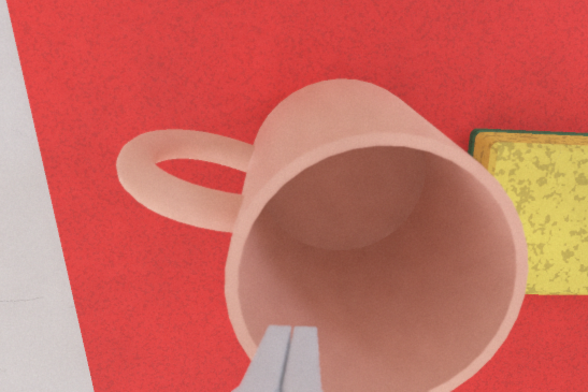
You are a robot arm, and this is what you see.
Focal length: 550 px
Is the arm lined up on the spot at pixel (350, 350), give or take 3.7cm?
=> yes
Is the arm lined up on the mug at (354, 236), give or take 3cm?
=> yes
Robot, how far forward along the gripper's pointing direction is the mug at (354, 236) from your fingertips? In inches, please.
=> 4.3in
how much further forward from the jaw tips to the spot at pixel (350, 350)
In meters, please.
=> 0.040m
